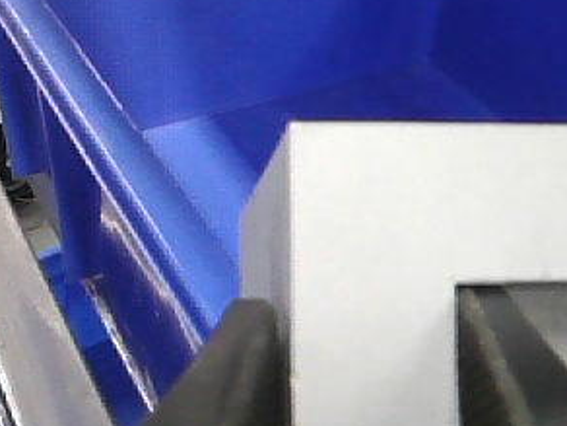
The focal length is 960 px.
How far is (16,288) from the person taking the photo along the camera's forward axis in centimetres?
49.1

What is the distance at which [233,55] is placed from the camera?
0.63 metres

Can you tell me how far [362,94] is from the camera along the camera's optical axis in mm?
674

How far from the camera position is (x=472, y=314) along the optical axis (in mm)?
110

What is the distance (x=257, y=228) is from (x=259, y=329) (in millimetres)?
28

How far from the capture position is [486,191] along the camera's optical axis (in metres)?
0.12

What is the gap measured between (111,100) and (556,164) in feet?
0.89

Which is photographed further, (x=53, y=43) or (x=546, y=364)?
(x=53, y=43)

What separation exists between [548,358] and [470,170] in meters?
0.03

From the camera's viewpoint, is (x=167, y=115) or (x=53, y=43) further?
(x=167, y=115)

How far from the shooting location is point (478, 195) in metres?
0.11

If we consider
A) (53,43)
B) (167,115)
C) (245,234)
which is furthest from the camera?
(167,115)

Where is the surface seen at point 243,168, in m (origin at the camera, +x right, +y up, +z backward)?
(-0.025, 0.028, -0.607)

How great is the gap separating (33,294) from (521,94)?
338 millimetres

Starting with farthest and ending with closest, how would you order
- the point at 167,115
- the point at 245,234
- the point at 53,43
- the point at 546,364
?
the point at 167,115 → the point at 53,43 → the point at 245,234 → the point at 546,364

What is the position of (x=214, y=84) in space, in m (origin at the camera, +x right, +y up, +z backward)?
(-0.046, 0.085, -0.634)

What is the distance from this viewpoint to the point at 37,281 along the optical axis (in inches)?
19.48

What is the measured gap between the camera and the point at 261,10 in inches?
24.34

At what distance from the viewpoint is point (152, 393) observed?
1.478ft

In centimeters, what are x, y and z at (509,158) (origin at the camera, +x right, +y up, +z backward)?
(2.8, 0.7, -11.6)

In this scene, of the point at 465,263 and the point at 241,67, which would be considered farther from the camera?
the point at 241,67

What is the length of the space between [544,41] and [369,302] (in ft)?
1.72

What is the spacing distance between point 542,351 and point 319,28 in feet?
1.86
